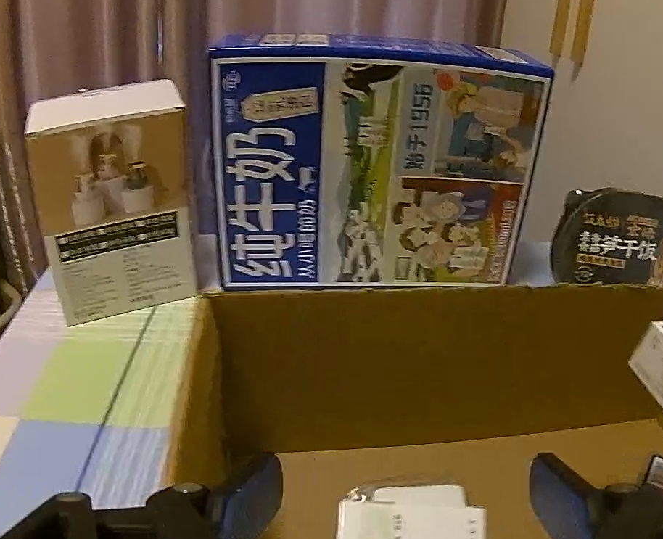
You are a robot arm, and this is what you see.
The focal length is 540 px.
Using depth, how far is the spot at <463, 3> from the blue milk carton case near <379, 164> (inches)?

37.9 in.

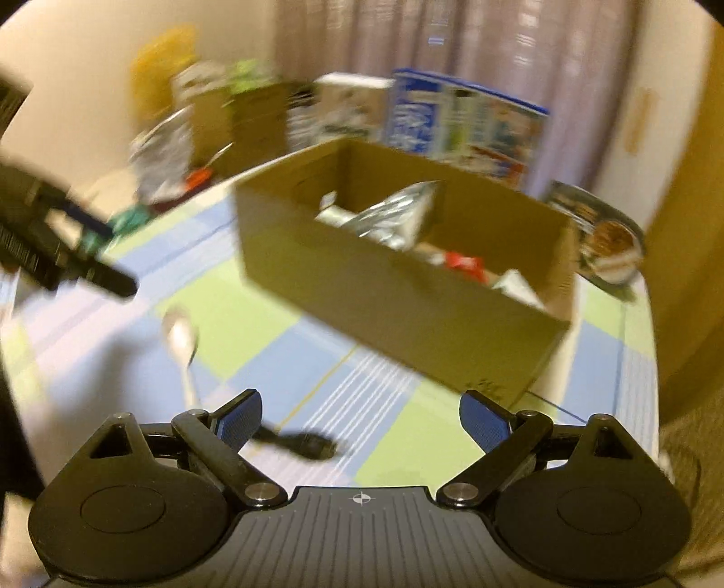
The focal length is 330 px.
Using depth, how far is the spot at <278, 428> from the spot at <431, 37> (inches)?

61.7 in.

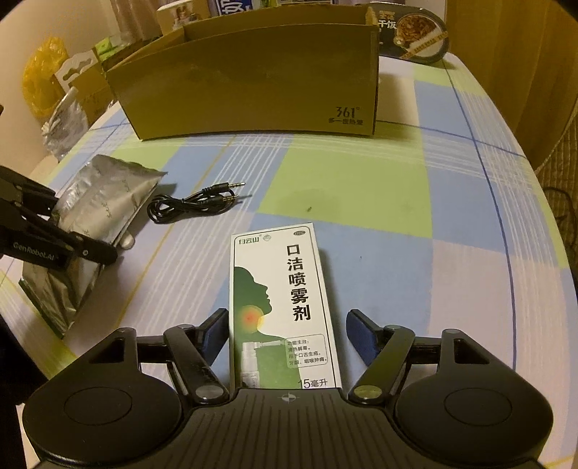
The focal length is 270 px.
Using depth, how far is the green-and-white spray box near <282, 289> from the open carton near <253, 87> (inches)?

9.0 in.

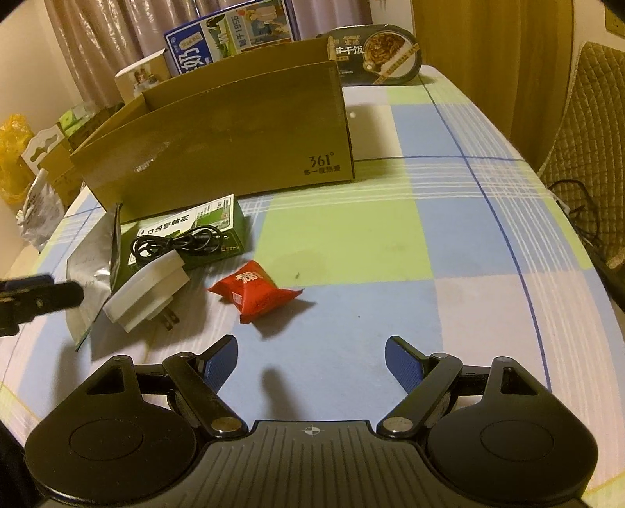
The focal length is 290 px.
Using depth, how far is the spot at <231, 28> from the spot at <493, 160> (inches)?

21.6 in.

